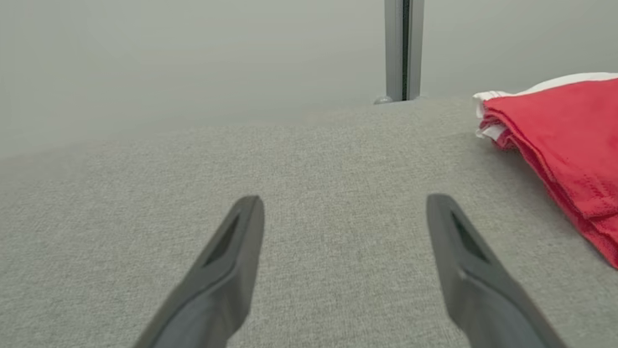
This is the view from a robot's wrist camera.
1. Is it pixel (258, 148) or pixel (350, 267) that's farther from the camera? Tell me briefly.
It's pixel (258, 148).
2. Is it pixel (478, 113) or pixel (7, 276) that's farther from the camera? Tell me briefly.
It's pixel (478, 113).
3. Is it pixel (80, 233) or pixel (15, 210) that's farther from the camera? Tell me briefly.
It's pixel (15, 210).
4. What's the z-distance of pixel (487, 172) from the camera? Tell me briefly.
Its depth is about 286 mm.
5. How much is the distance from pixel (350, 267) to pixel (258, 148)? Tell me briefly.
approx 179 mm
